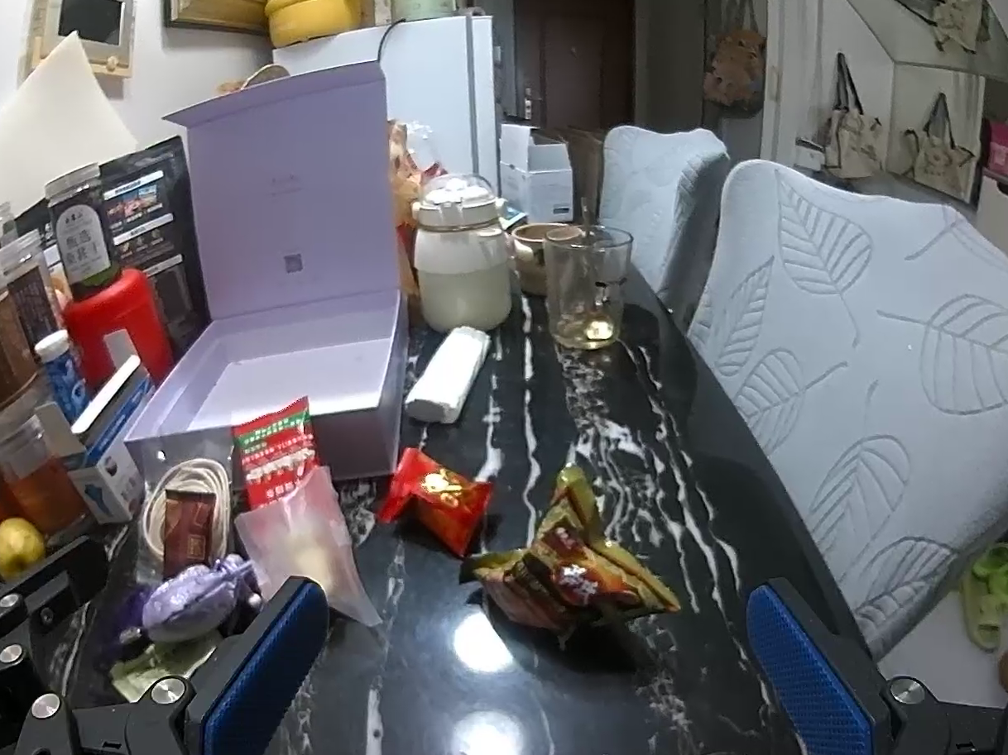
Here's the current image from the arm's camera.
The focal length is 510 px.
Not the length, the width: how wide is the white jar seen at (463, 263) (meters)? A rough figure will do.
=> 0.09 m
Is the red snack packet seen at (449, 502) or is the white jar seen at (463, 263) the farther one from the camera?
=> the white jar
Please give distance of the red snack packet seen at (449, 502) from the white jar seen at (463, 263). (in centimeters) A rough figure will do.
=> 27 cm
